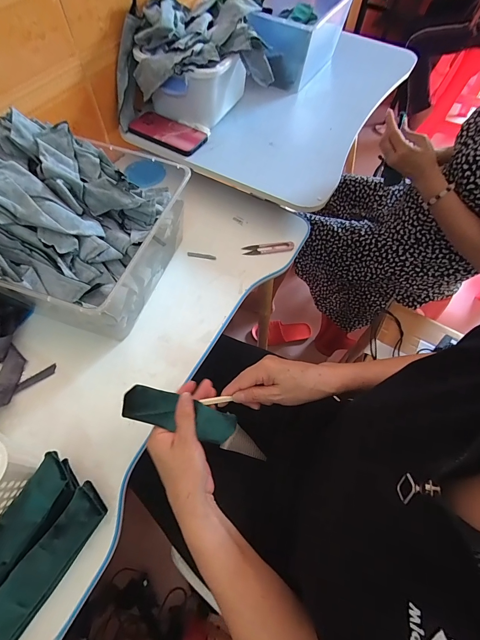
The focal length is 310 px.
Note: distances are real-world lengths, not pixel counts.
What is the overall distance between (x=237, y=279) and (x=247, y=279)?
1.8cm

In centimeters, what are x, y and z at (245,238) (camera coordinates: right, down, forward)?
(1.1, -16.6, 63.9)

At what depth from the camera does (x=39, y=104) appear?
0.558m

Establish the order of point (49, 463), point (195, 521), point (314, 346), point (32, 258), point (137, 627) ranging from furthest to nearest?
point (314, 346)
point (137, 627)
point (32, 258)
point (49, 463)
point (195, 521)

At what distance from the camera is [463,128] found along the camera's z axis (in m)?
0.693

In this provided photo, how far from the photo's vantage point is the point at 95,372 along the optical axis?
0.493 meters

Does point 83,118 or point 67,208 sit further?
point 83,118

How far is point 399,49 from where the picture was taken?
113.4cm

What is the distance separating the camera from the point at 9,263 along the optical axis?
0.437m

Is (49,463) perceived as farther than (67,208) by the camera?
No

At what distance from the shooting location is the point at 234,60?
2.098 feet

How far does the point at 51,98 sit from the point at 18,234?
1.009 feet

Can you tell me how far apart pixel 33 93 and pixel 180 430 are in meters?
0.625

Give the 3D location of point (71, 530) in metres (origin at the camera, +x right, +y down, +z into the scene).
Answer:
(-0.198, 0.247, 0.367)

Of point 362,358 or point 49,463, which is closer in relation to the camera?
point 49,463

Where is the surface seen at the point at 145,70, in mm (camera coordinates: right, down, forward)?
(-191, -503, 631)

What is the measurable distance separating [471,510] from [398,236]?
748 mm

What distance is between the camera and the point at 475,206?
0.662 meters

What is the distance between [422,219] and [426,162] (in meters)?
0.180

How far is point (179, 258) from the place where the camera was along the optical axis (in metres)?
0.607

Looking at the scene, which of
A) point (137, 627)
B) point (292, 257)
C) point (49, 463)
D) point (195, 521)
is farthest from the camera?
point (137, 627)

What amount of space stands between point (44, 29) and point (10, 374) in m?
0.564

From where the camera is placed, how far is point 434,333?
2.556 ft
